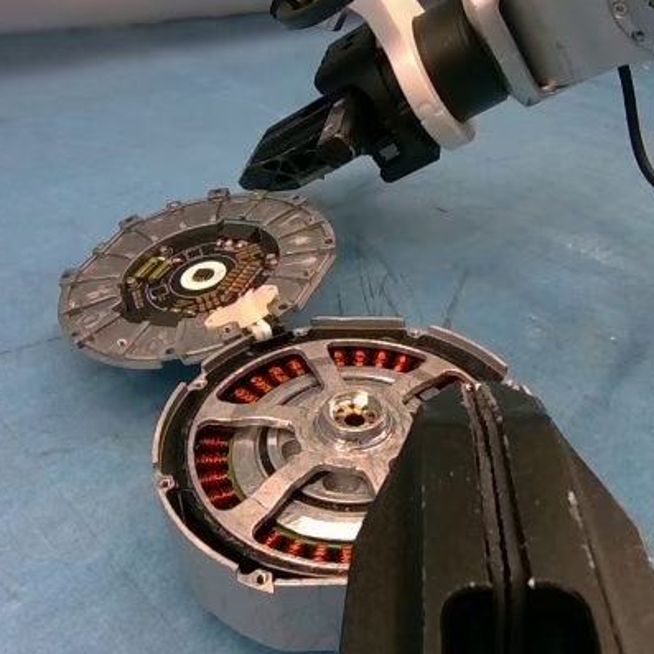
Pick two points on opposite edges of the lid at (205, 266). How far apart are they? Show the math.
Actual span ≈ 8.9 cm
Edge pixels: (71, 339), (314, 209)
Apparent span = √((314 − 71)² + (339 − 209)²) = 276 px
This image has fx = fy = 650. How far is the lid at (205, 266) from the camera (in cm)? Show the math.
Distance = focal length × actual span ÷ apparent span = 650 × 8.9 ÷ 276 = 21.0 cm
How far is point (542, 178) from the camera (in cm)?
38.0
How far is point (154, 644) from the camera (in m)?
0.146
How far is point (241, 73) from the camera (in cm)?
49.4
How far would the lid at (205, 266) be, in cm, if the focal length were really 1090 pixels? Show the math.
Distance = focal length × actual span ÷ apparent span = 1090 × 8.9 ÷ 276 = 35.1 cm
